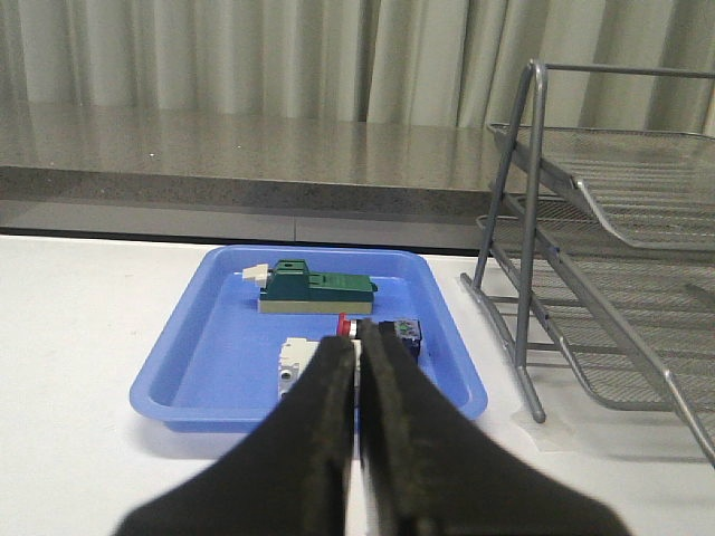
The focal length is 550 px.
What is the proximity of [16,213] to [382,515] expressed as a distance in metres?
0.807

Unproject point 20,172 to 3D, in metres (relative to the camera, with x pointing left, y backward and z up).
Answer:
(0.433, -0.709, 0.091)

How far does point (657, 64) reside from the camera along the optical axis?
122.0 centimetres

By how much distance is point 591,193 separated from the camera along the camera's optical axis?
15.19 inches

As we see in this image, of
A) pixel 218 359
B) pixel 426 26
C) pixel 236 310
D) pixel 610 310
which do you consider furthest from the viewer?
pixel 426 26

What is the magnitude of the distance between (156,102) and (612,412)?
3.878 ft

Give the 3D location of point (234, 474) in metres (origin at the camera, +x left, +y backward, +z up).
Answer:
(0.015, -0.066, -0.028)

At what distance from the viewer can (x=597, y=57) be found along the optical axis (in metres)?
1.249

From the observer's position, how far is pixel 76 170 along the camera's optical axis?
2.337 ft

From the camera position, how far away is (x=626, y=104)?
1318 millimetres

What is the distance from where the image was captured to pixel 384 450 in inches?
3.00

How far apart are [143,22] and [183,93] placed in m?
0.169

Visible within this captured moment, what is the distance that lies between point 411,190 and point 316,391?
2.125ft

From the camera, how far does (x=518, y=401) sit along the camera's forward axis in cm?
45.9

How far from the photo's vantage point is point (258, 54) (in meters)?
1.274

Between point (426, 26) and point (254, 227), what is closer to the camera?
point (254, 227)

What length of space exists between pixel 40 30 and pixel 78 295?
88.9 cm

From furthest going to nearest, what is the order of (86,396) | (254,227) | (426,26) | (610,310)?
(426,26), (254,227), (86,396), (610,310)

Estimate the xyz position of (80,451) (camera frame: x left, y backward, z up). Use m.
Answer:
(0.189, -0.377, -0.142)

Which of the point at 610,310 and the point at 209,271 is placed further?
the point at 209,271

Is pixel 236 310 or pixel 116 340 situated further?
pixel 236 310

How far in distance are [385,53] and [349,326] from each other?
35.85 inches

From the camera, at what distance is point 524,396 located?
1.530 feet
